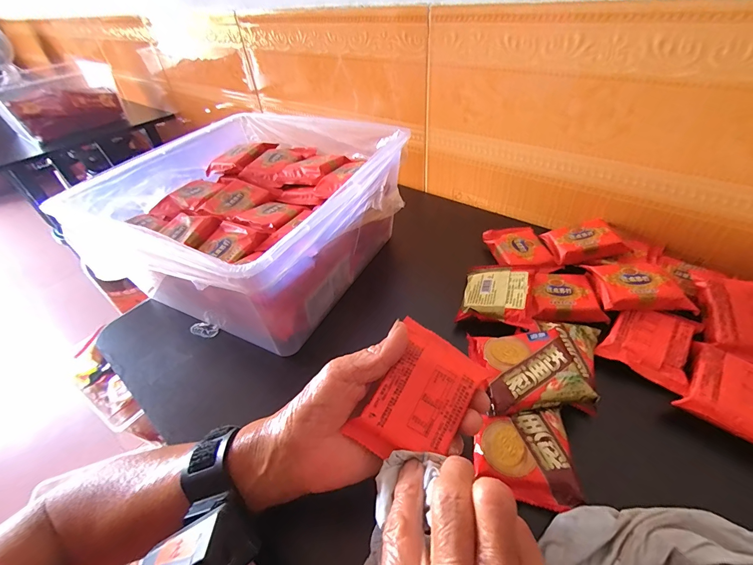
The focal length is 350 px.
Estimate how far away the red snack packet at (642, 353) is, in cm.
32.7
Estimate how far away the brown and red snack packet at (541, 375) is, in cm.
30.0
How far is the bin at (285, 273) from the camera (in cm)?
44.5
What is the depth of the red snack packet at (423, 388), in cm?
23.8
